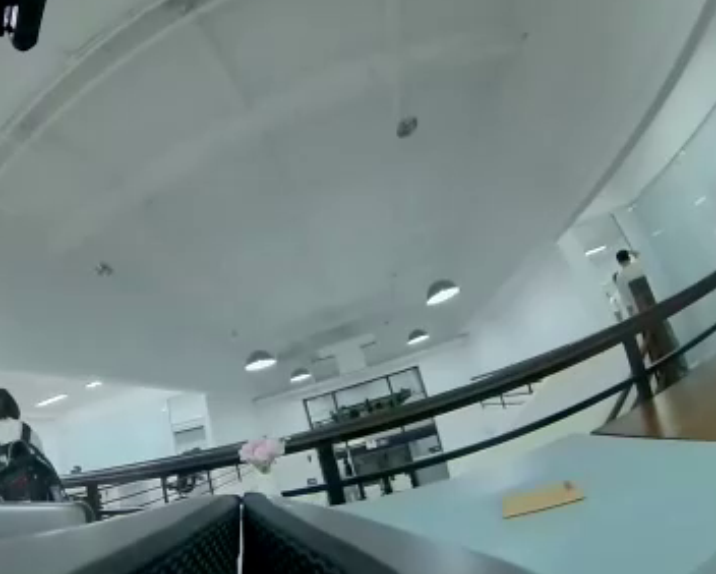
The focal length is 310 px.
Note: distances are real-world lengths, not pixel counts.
Input: distance between pixel (51, 251) and pixel (133, 312)? Tell me briefly.
Output: I get 152 centimeters.
Input: Depth-wise, which is further back, pixel (133, 312) or pixel (171, 147)? Tell me briefly.
Output: The more distant is pixel (133, 312).
Input: So how far away from us is pixel (157, 328) in this picture? Tell me briefly.
Output: Close to 407 centimeters.
Input: Would pixel (424, 509) be farther from the viewpoint than pixel (340, 495)? Reply YES or NO.
Output: NO
